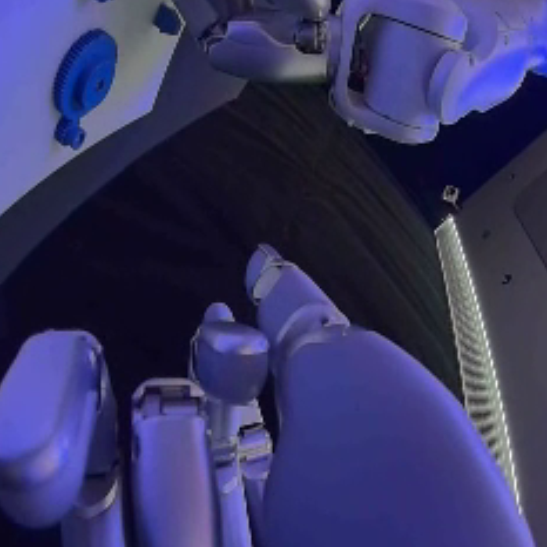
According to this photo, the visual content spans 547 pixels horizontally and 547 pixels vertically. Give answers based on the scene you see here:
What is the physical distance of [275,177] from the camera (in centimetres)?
142.3

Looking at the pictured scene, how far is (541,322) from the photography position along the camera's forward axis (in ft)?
4.575

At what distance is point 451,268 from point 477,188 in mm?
863

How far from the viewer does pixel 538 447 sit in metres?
1.046

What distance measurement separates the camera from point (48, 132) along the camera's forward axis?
0.725 feet

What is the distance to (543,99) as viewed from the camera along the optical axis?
2110 millimetres

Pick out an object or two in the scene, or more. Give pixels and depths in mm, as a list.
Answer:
- blue gear [83, 76]: 208 mm

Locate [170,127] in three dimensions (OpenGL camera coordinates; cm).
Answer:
(-16.9, 19.6, -50.3)

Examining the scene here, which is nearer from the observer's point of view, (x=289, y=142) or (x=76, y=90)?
(x=76, y=90)

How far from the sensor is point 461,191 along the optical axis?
2.710m

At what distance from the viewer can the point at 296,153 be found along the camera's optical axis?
168.3cm

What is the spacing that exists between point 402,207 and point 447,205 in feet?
2.264

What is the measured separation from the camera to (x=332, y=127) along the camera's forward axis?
7.595 ft

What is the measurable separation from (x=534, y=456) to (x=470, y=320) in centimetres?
93.7

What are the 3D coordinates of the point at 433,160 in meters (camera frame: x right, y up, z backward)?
(1.429, 0.896, -2.681)

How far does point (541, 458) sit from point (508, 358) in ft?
1.823

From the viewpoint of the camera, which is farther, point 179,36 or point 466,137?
point 466,137

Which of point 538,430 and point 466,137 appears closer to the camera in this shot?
point 538,430
